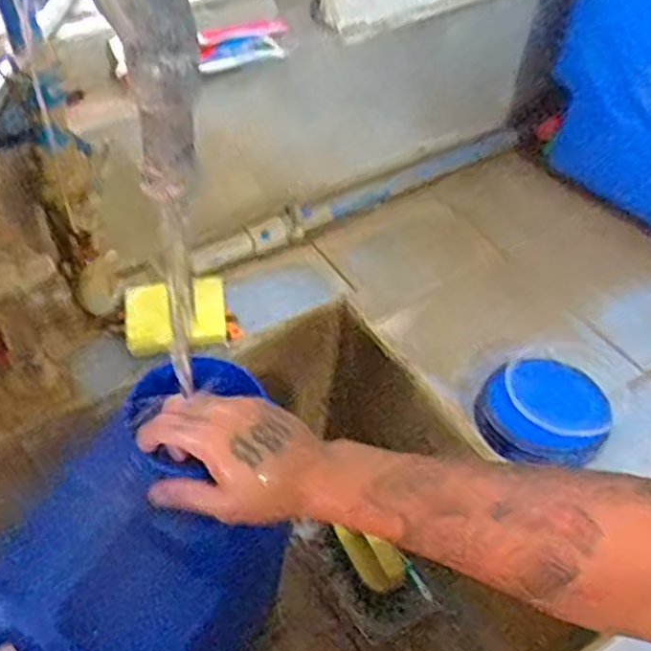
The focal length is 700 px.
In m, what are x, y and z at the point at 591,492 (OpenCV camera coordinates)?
(0.146, 0.094, 0.402)

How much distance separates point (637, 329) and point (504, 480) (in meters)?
0.470

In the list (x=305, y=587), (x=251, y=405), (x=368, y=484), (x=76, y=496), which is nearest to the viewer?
(x=368, y=484)

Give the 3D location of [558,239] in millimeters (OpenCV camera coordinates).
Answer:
(269, -97, 876)

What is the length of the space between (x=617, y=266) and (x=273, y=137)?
410 mm

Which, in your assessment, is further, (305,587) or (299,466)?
(305,587)

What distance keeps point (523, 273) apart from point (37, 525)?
2.031 ft

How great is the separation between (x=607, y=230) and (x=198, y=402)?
0.583 meters

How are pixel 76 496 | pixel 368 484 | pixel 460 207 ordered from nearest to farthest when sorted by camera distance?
pixel 368 484 < pixel 76 496 < pixel 460 207

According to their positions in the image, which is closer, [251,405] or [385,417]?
[251,405]

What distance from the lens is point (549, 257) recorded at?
34.09 inches

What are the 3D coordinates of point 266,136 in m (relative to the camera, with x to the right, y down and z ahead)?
(-0.066, -0.204, 0.790)

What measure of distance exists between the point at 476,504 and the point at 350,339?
1.336 ft

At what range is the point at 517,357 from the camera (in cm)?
72.6

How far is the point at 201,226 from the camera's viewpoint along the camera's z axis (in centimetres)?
80.7

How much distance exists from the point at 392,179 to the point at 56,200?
459mm

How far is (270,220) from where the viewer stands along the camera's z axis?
33.15 inches

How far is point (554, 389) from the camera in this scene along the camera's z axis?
705 mm

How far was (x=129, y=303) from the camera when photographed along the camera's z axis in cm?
70.5

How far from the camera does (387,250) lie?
886mm

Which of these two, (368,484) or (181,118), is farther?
(368,484)

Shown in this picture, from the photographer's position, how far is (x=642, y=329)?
32.61 inches

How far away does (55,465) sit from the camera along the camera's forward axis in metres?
0.707
